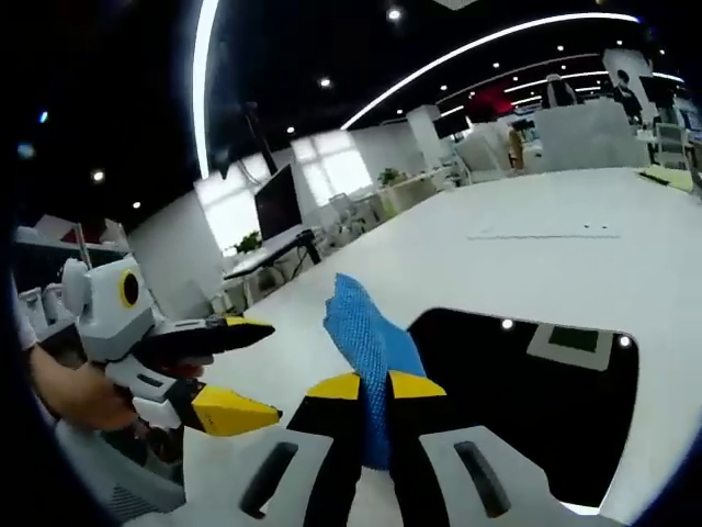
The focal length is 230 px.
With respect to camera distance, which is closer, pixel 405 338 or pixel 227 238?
pixel 405 338

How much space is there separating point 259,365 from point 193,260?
4.220m

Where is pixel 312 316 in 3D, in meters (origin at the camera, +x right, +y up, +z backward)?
(-0.088, -0.079, -0.381)

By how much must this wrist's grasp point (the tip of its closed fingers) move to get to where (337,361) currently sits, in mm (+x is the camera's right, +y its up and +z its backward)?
(-41, -47, -116)

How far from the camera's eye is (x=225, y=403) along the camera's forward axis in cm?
9.3

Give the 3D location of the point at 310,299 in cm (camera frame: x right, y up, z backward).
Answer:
(-10.6, -5.8, -45.5)

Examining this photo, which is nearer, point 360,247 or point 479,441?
point 479,441

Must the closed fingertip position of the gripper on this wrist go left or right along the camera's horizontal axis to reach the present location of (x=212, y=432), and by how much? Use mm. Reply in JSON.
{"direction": "left", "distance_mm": 100}

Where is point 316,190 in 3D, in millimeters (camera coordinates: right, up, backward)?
(-979, 1640, -4519)

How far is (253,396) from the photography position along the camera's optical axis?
0.231 metres

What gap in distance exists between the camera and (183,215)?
10.605 feet

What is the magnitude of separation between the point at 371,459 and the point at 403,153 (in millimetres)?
6238

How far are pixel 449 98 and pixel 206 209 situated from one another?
6.293m

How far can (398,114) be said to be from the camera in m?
5.177

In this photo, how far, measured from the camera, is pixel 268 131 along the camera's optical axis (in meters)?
3.573

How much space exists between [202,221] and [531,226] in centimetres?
455.5

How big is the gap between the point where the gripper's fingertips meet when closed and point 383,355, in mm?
27

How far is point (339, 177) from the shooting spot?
4.735 metres

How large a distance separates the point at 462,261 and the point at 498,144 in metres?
1.747

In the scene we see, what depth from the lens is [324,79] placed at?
2.794m

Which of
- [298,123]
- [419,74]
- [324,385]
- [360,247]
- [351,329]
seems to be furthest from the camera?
[298,123]

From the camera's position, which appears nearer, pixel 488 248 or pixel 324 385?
pixel 324 385

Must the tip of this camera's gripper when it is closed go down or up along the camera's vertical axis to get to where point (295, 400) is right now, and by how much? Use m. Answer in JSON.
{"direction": "down", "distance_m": 0.080}

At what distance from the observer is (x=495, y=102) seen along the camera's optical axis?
1.841m

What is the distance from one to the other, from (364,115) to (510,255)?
18.744 feet

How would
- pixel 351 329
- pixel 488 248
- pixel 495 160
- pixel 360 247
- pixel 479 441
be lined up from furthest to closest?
pixel 495 160
pixel 360 247
pixel 488 248
pixel 351 329
pixel 479 441

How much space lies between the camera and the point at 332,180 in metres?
4.671
